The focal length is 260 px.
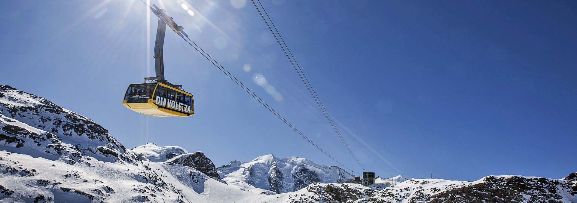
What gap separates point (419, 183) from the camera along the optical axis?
66062 millimetres

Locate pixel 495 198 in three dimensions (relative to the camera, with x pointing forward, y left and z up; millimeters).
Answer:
(50719, -39687, -18530)

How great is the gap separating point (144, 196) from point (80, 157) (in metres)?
26.5

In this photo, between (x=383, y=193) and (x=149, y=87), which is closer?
(x=149, y=87)

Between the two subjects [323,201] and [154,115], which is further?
[323,201]

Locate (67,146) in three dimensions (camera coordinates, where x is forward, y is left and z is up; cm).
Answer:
(7750, 6479, -1314)

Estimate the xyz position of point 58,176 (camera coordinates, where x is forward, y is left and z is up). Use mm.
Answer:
(56938, 49608, -16136)

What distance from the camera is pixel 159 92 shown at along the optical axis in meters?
24.8

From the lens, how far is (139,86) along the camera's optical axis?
2569 cm

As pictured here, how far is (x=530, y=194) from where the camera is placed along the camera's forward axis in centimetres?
4844

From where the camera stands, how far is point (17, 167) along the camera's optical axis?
172 feet

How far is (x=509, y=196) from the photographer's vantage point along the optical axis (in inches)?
1957

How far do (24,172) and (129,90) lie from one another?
4709cm

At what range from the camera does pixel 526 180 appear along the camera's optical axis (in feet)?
170

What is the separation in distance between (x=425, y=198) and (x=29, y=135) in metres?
102

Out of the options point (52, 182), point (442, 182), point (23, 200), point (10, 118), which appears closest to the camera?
point (23, 200)

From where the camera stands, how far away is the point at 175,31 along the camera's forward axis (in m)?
24.7

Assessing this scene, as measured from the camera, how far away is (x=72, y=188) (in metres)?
53.4

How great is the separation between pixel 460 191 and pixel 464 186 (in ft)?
7.21

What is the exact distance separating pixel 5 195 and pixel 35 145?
111 ft

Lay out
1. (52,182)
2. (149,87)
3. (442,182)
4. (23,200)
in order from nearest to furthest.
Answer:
(149,87), (23,200), (52,182), (442,182)

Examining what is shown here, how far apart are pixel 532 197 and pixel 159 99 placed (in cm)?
6294

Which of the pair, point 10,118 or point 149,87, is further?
point 10,118
